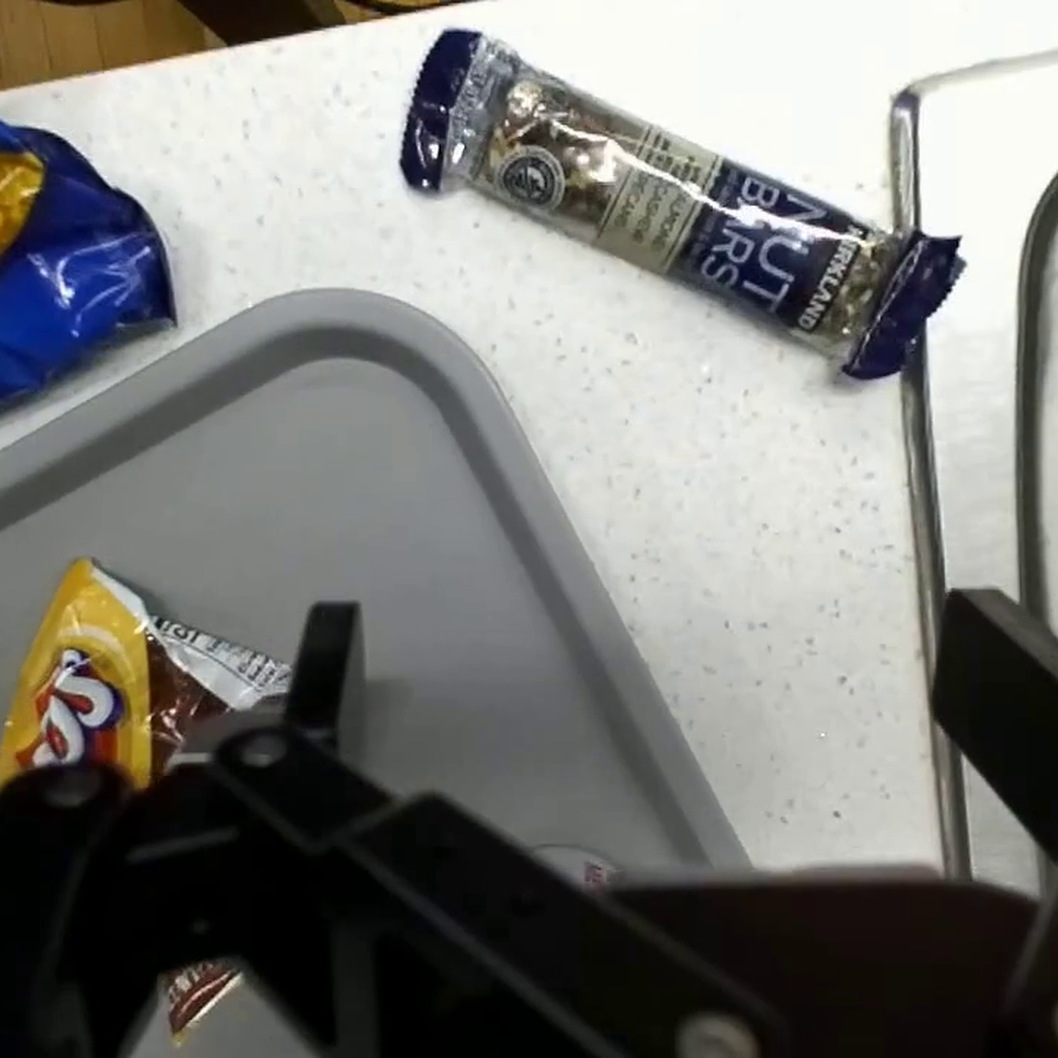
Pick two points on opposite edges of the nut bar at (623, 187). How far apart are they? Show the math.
True span: about 15.9 cm
Endpoints: (412, 96), (928, 318)
Span in pixels = sqrt((928 - 412)^2 + (318 - 96)^2) = 562 px
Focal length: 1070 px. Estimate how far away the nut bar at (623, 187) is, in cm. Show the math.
Distance = focal length * true span / span in pixels = 1070 * 15.9 / 562 = 30.3 cm
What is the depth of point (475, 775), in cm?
34.8
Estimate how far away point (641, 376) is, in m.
0.325
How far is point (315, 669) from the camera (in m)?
0.137
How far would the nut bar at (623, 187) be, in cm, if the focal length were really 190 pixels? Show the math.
Distance = focal length * true span / span in pixels = 190 * 15.9 / 562 = 5.4 cm
